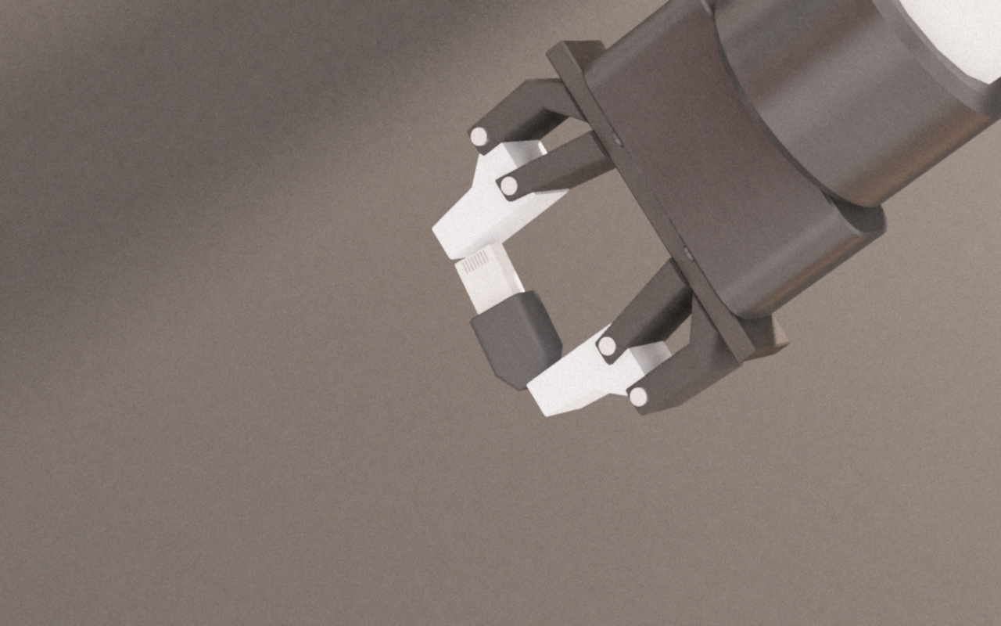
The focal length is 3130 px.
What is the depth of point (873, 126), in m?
0.73
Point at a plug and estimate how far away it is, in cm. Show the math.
Location: (508, 318)
Edge pixels: (476, 251), (536, 376)
Apparent size = sqrt((536 - 476)^2 + (376 - 251)^2) = 139 px
Physical size: about 3.6 cm
Distance = focal length * physical size / apparent size = 3130 * 3.6 / 139 = 81.1 cm
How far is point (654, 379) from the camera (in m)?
0.78
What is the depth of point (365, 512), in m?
0.98
